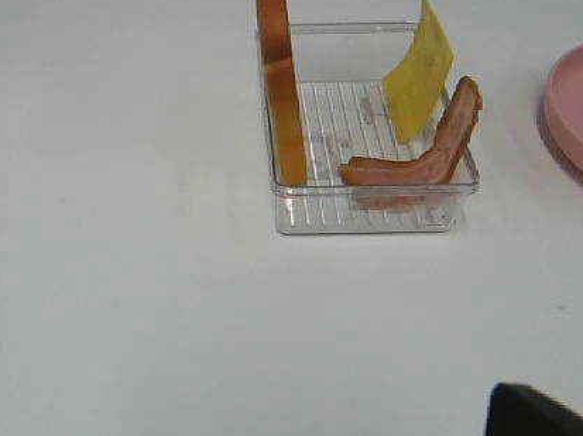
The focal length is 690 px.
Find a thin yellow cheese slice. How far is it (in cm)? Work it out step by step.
Location: (412, 86)
Edge pixels: (393, 126), (441, 25)
Size in the image = sqrt((441 - 393)**2 + (126 - 25)**2) = 112 px
Real size ~ 8.3 cm
Depth = focal length * real size / size in the image = 690 * 8.3 / 112 = 51.1 cm
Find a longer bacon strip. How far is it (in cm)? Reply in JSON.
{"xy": [435, 165], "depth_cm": 49.3}
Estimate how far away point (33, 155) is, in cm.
53.2
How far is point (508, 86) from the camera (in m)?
0.59
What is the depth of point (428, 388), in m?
0.40
